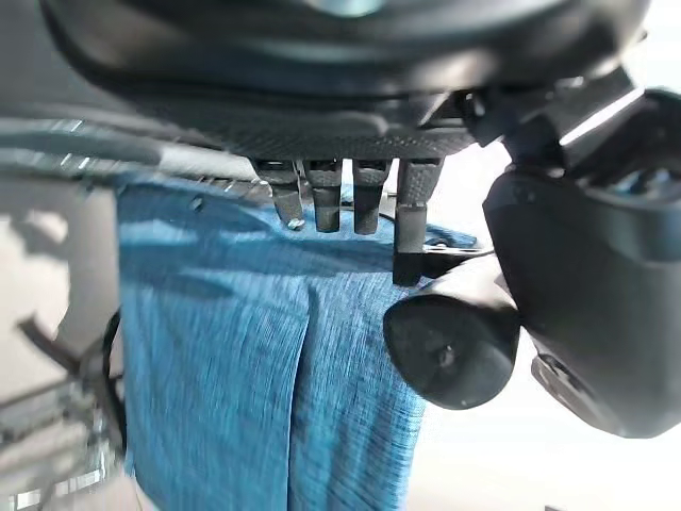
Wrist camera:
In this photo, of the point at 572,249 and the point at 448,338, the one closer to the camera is the point at 572,249.
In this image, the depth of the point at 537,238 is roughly 6.9 centimetres.
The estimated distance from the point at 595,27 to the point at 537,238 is 3.7 centimetres.
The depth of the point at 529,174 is 6.0 centimetres.
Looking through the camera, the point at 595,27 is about 4.4 centimetres away.
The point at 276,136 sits 7.1 centimetres from the camera.
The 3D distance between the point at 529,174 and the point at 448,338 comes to 7.3 centimetres.
